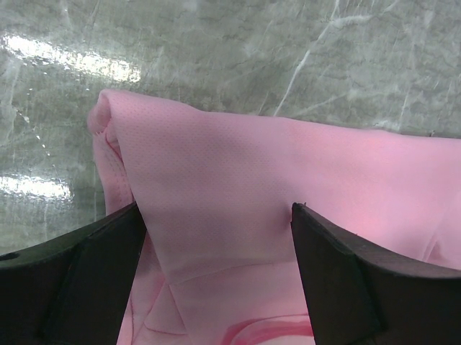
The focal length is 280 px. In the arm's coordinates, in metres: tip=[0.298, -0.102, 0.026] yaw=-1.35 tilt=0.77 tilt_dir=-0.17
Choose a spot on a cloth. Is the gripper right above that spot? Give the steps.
Cloth: at (215, 180)
Where the gripper would land: (218, 207)
Offset right in the image: about -0.004 m
Offset up in the image: about 0.016 m
Image right, in the arm's axes = (cos(yaw), sin(yaw)) = (cos(-1.35), sin(-1.35)) = (0.219, -0.976)
Image up, in the arm's axes = (-sin(yaw), cos(yaw)) = (0.976, 0.219)
Move = offset right * image right + offset up * image up = -0.004 * (0.219, -0.976) + 0.016 * (0.976, 0.219) = (0.015, 0.007) m
New position = tip + move = (0.298, -0.102) + (0.015, 0.007) = (0.313, -0.095) m
Distance to move = sqrt(0.015^2 + 0.007^2) = 0.017 m
Lined up (within 0.02 m)? 0.017 < 0.02, so yes
